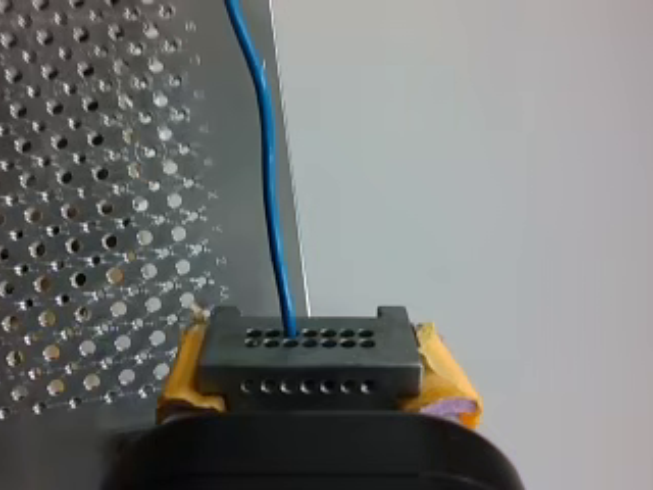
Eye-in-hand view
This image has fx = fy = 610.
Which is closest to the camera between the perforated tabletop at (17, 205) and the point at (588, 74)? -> The perforated tabletop at (17, 205), it seems.
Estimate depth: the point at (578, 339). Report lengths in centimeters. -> It's about 43.7 centimeters away.
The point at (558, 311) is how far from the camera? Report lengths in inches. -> 17.0 inches or so.
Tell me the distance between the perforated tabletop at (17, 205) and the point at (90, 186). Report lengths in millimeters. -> Straight line: 42 millimeters.
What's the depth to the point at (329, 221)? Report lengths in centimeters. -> 39.5 centimeters.
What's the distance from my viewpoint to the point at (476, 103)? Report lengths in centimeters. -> Its depth is about 41.4 centimeters.
